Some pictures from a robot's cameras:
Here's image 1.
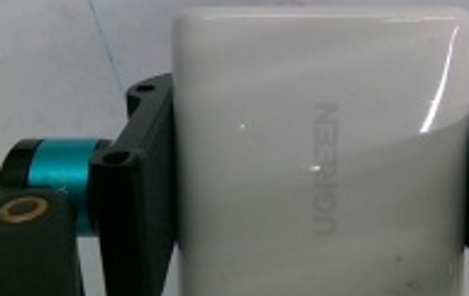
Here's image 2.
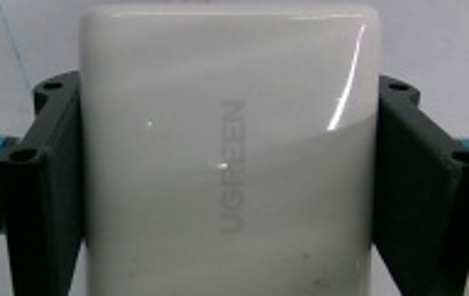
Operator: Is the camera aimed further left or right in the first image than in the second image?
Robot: left
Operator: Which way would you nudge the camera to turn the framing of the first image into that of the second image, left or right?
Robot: right
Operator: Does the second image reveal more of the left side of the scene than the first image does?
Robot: no
